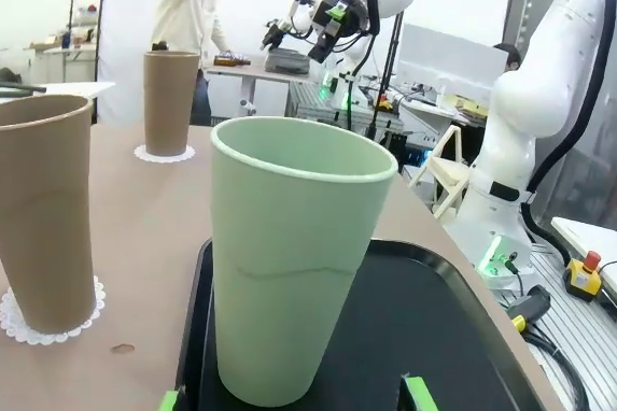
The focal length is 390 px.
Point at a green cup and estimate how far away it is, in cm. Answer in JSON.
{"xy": [295, 257], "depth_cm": 15.5}
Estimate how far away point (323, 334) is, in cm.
19.9
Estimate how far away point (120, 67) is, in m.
2.499
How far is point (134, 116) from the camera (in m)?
2.732
